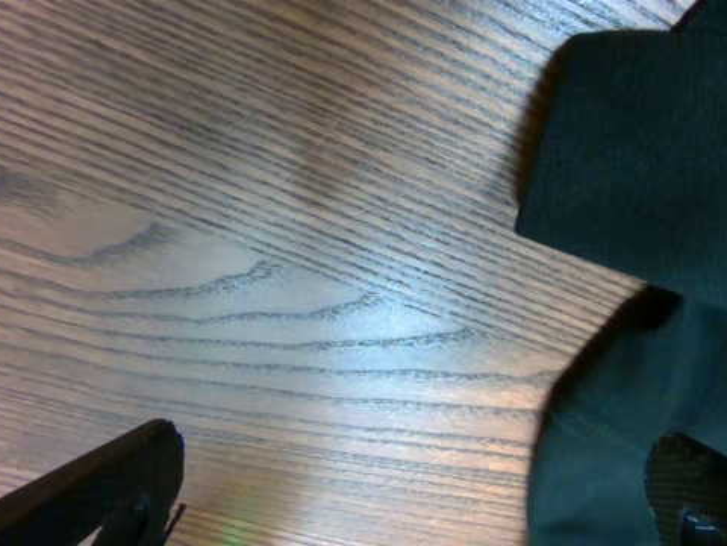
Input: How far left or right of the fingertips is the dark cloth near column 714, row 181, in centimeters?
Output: It comes to 6.9 centimeters to the right.
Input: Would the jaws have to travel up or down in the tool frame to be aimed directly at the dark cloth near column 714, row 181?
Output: The gripper should go up.
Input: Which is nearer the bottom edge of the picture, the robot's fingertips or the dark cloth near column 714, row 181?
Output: The robot's fingertips are nearer the bottom of the picture than the dark cloth near column 714, row 181.
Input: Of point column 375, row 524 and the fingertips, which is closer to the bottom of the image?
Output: Point column 375, row 524 is closer to the bottom edge than the fingertips.
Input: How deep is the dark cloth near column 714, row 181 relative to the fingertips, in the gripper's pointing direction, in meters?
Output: About 0.041 meters along the axis.
